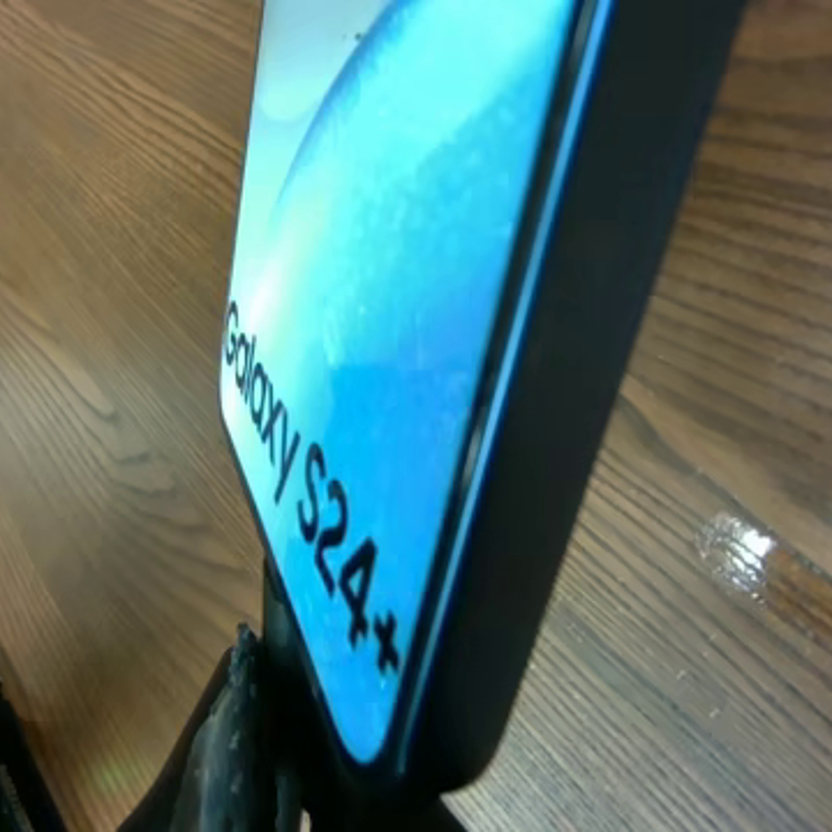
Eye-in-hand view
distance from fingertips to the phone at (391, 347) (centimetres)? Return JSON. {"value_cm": 4.9}
